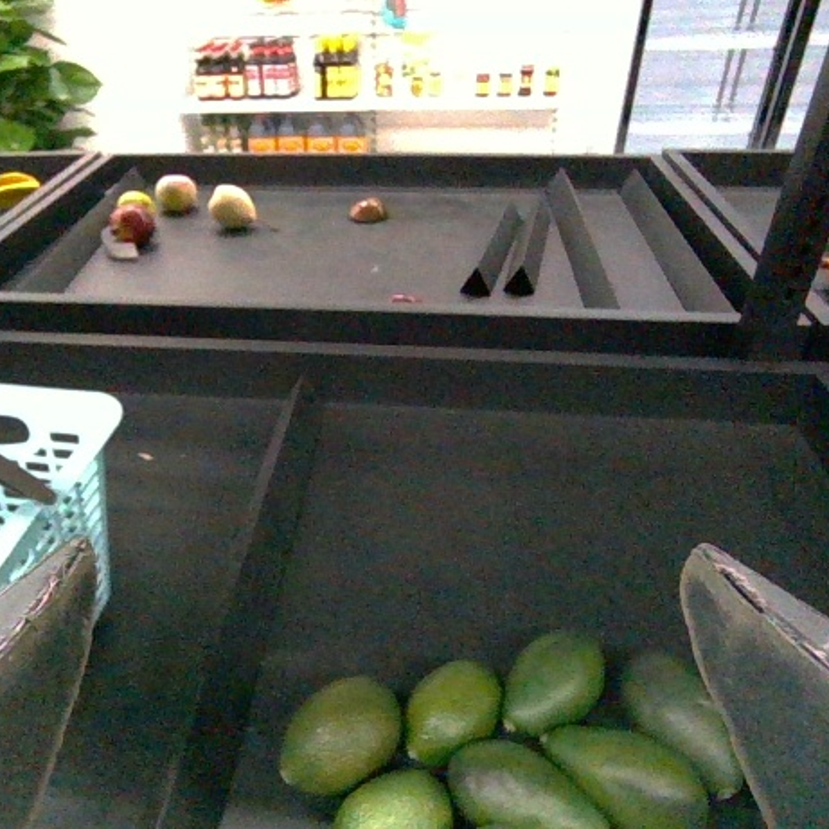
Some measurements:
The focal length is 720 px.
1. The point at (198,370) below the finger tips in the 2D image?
No.
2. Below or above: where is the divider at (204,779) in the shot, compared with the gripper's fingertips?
Below.
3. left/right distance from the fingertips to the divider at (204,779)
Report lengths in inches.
3.5in left.
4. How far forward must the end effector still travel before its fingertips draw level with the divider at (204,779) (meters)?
0.201m.
